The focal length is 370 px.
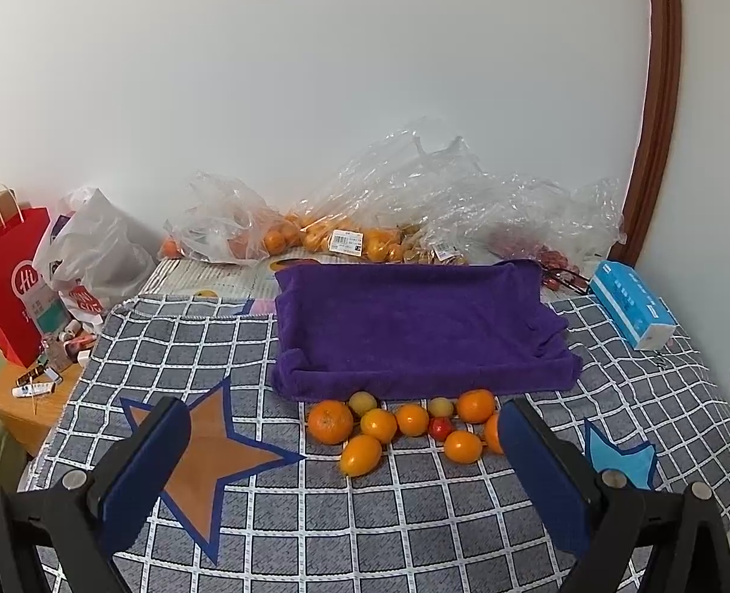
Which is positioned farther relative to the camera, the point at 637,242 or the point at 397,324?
the point at 637,242

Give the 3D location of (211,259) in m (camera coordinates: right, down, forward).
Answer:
(-0.236, -0.057, 0.531)

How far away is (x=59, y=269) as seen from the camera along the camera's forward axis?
0.482 metres

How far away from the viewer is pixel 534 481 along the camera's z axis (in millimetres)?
85

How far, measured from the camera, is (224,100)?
53.6 cm

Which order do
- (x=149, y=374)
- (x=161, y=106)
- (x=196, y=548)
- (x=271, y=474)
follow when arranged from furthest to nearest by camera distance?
(x=161, y=106) → (x=149, y=374) → (x=271, y=474) → (x=196, y=548)

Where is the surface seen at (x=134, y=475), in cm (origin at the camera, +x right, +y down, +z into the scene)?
(-5.5, 4.3, 6.8)

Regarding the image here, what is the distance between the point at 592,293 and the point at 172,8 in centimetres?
88.2

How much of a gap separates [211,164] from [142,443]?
0.633 metres

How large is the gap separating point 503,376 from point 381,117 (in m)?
0.458

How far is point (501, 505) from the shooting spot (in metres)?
0.271

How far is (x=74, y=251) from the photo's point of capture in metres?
0.482

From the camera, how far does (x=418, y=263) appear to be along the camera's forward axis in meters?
0.582

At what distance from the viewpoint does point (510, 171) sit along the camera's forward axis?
25.15 inches

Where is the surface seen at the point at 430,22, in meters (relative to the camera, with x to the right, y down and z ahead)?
(0.117, -0.455, 0.481)

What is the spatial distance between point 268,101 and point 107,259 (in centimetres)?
39.6

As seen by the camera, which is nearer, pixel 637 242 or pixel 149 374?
pixel 149 374

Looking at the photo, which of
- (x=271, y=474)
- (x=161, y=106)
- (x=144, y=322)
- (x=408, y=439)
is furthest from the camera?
(x=161, y=106)

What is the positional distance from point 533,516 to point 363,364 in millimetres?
244

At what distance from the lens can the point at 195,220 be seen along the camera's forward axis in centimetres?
50.4

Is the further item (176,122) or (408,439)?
(176,122)

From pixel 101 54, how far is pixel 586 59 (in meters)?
0.922

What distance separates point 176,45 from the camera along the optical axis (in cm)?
46.4
